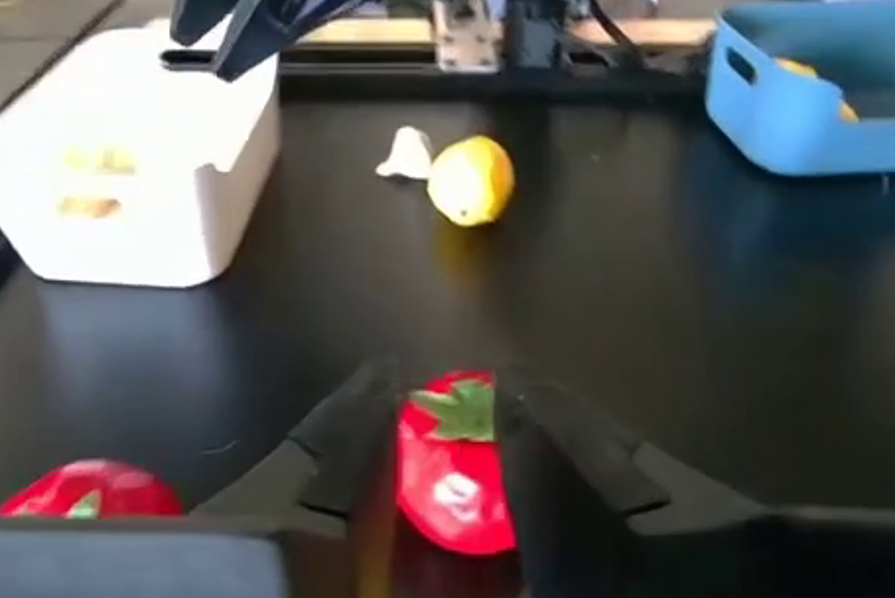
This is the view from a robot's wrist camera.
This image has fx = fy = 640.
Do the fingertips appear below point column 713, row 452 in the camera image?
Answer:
No.
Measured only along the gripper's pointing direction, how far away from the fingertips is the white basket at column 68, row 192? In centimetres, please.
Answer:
23 cm.
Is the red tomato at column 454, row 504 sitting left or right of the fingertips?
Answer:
Right.
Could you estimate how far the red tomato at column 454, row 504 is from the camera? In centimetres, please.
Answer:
22 cm.
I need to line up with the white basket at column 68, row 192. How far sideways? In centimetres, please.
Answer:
18 cm left.
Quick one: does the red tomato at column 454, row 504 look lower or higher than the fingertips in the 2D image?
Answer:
Lower.
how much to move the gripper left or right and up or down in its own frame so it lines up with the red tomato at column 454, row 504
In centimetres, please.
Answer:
1 cm right, 10 cm down.
